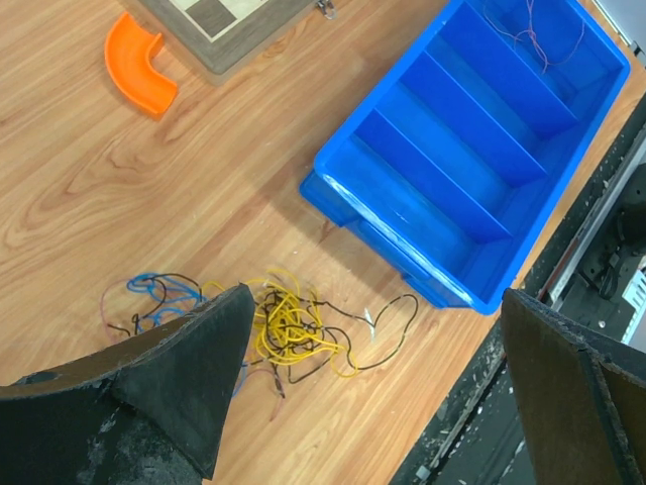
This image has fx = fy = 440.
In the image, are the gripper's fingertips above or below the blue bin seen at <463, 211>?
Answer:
below
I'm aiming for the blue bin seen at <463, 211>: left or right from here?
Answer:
right
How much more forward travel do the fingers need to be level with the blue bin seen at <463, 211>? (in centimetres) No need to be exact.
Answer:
22 cm
